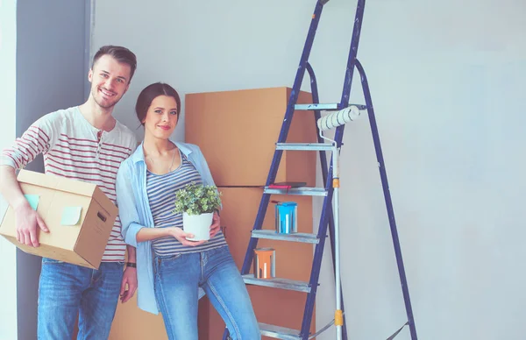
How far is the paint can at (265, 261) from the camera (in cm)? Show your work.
Edges: (265, 247), (265, 279)
True size ≈ 13.1 cm
Apparent size = 279 - 247 = 32 px
Focal length ≈ 500 px
Depth = focal length · true size / apparent size = 500 · 13.1 / 32 = 204.7 cm
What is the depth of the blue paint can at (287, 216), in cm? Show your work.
Edges: (286, 201), (286, 234)
True size ≈ 13.9 cm
Apparent size = 234 - 201 = 33 px
Depth = focal length · true size / apparent size = 500 · 13.9 / 33 = 210.6 cm
